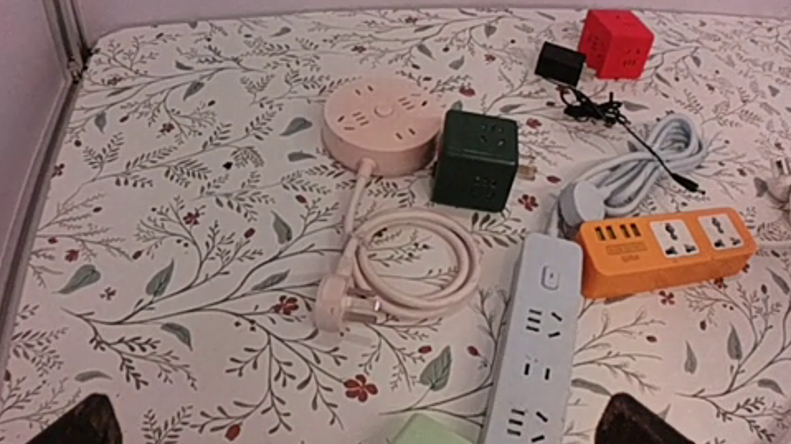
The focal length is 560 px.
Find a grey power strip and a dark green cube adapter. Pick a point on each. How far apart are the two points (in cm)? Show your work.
Grey power strip: at (521, 436), depth ≈ 26.9 cm
Dark green cube adapter: at (478, 164), depth ≈ 39.7 cm
Offset in the image plane ≈ 14.4 cm
Depth offset = 39.7 - 26.9 = 12.8 cm
Distance = √(offset in the image plane² + depth offset²) = √(14.4² + 12.8²) = 19.3 cm
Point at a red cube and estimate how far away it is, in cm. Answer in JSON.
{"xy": [616, 40], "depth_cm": 54.5}
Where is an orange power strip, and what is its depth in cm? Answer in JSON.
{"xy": [646, 253], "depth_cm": 36.1}
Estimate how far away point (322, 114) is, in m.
0.511
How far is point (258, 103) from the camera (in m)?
0.520
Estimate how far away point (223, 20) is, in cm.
63.5
